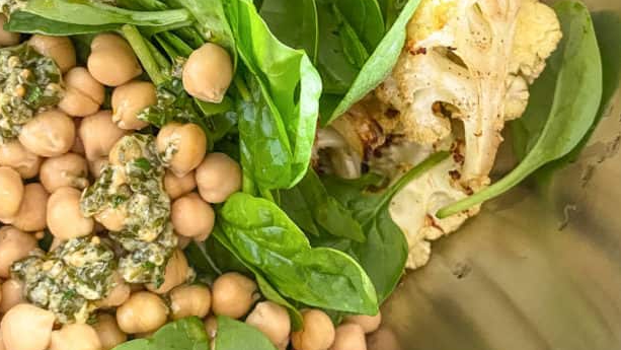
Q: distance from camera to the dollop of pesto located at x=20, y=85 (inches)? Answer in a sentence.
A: From where the picture was taken, the dollop of pesto located at x=20, y=85 is about 10.9 in away.
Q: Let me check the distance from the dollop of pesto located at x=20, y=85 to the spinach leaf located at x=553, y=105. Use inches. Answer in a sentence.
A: The 3D distance between the dollop of pesto located at x=20, y=85 and the spinach leaf located at x=553, y=105 comes to 4.3 in.
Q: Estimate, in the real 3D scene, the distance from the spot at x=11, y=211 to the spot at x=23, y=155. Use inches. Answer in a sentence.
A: As the crow flies, the spot at x=11, y=211 to the spot at x=23, y=155 is 0.5 in.
